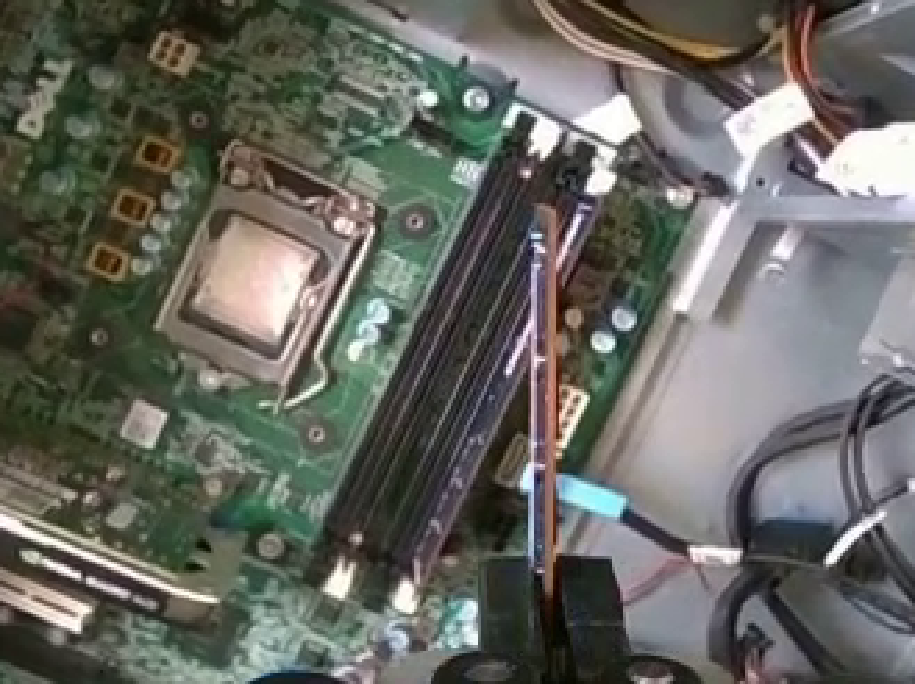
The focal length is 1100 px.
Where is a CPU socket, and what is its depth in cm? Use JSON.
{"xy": [279, 243], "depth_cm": 34.3}
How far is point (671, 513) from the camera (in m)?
0.379
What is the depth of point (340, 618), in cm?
35.7
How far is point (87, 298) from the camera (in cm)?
34.6
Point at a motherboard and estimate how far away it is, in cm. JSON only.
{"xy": [187, 271], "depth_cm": 34.2}
